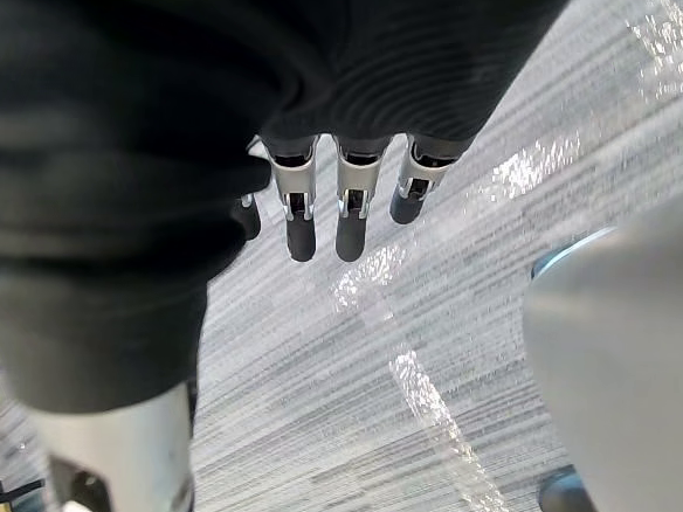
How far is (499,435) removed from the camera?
495 millimetres

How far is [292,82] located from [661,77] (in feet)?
1.891

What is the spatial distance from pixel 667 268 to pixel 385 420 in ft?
1.590

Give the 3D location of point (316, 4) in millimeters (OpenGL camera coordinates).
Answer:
(-3, 32, -46)

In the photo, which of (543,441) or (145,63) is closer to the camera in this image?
(145,63)

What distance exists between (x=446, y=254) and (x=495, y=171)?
0.434 feet

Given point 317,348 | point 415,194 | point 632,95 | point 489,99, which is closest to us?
point 489,99

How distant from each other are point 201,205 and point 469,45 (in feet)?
0.173

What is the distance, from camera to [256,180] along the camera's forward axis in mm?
56

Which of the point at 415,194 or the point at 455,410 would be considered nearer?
the point at 415,194

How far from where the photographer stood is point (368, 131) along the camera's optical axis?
0.083m

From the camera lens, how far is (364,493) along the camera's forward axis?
0.585 m

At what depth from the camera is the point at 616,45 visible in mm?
451

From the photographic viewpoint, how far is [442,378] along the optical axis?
1.728ft

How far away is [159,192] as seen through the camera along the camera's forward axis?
4.2 centimetres

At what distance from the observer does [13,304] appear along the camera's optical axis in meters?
0.041

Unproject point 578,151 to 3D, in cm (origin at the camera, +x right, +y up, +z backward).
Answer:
(30.2, 13.4, -46.6)

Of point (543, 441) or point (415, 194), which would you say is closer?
point (415, 194)

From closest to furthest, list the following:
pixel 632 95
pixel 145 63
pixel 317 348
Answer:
1. pixel 145 63
2. pixel 632 95
3. pixel 317 348

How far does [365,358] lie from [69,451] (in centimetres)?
55.6

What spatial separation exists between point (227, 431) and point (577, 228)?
0.723 metres

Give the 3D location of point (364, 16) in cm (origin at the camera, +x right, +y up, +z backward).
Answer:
(0.3, 3.5, -5.3)

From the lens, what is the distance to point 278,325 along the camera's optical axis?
0.659 m
